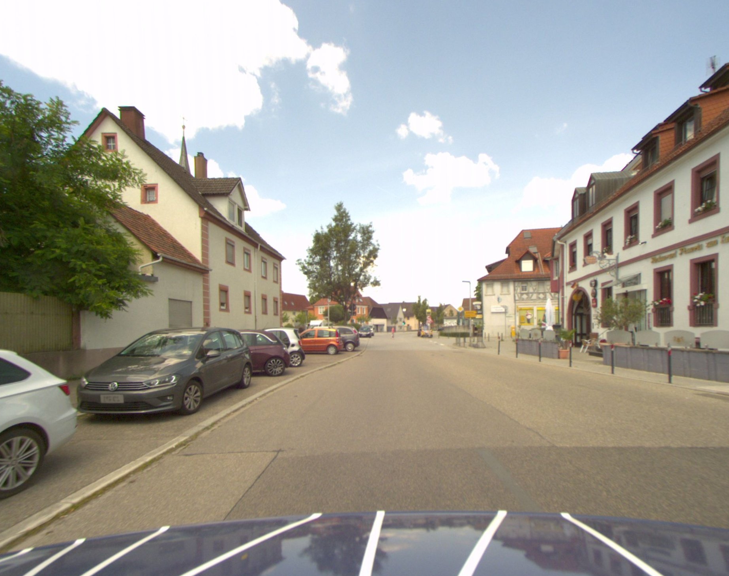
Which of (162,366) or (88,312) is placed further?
(88,312)

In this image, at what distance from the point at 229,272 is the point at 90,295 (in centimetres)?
1123

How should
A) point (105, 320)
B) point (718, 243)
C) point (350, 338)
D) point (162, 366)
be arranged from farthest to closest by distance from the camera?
1. point (350, 338)
2. point (718, 243)
3. point (105, 320)
4. point (162, 366)

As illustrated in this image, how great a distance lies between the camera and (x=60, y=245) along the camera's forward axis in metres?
9.86

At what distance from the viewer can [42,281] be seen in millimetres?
10006

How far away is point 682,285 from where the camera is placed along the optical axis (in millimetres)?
13228

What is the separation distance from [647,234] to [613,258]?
2.94m

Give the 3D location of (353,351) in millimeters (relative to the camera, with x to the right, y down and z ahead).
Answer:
(-648, 4069, 22274)

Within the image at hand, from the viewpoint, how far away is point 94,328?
11214 mm

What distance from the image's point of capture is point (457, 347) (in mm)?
25885

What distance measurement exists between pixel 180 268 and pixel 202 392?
1043cm

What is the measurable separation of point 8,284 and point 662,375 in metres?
18.4

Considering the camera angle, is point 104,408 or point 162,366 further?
point 162,366

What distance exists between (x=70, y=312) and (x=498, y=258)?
1828 inches

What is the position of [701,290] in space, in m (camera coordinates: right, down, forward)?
(12.23, 0.09, 12.49)

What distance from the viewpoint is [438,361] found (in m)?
15.3

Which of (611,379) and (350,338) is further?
(350,338)

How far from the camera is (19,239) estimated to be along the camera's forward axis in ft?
32.4

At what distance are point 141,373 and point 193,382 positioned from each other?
914 mm

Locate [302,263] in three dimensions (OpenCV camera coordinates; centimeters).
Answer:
(-426, -160, 2569)

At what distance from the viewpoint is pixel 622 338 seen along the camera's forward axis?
13.1m

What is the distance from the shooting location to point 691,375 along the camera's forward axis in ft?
31.9

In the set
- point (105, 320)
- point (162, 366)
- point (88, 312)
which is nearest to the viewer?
point (162, 366)
